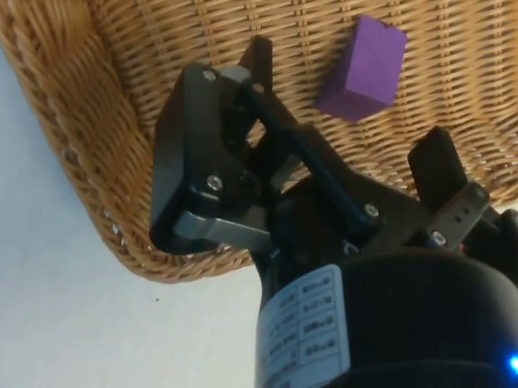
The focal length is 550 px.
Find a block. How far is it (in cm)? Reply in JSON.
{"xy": [361, 85], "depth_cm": 30.0}
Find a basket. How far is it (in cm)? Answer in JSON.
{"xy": [99, 26], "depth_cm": 29.6}
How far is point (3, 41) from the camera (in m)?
0.241
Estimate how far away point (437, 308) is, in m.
0.110
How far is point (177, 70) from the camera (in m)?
0.311
